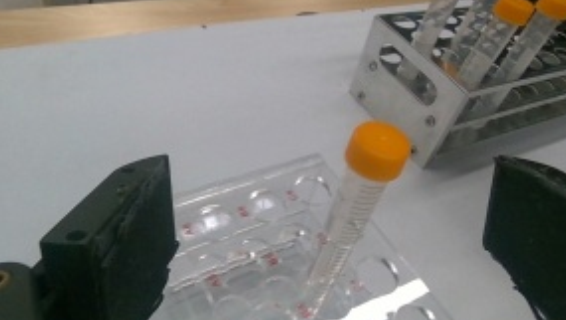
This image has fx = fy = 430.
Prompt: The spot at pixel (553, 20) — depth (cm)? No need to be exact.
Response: Approximately 28 cm.

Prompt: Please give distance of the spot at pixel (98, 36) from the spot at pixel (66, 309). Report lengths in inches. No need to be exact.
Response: Approximately 16 in.

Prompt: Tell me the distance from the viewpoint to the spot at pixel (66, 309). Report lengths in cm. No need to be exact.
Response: Approximately 6 cm.

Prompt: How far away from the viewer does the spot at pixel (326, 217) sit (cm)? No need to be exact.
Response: Approximately 19 cm.

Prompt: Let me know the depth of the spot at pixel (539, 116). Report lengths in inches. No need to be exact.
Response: Approximately 15 in.

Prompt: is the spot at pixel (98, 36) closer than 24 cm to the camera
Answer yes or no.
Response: No.

